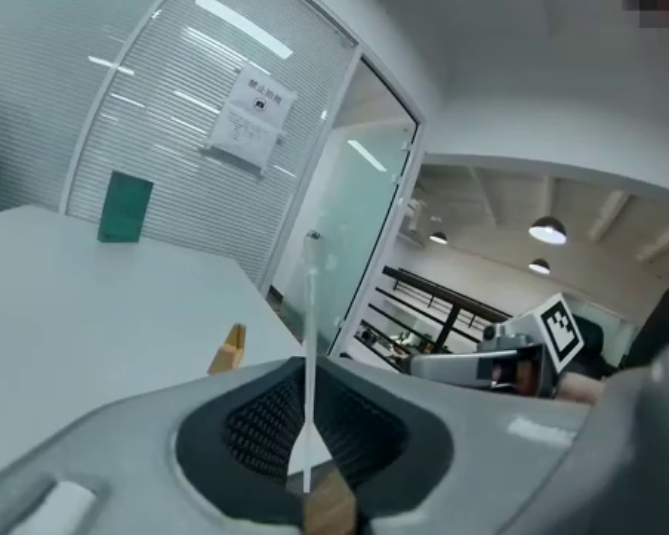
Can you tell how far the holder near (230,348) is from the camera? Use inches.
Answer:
The z-distance from the camera to the holder near (230,348) is 13.7 in.
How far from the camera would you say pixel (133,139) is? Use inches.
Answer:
Pixel (133,139) appears at a camera distance of 25.3 in.
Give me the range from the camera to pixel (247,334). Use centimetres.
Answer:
The camera is separated from pixel (247,334) by 51.3 cm.
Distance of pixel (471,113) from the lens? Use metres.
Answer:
The camera is separated from pixel (471,113) by 1.691 m.
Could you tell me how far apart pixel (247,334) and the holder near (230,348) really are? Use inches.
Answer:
Straight-line distance, pixel (247,334) to the holder near (230,348): 6.7 in.
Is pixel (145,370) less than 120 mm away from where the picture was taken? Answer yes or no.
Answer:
no
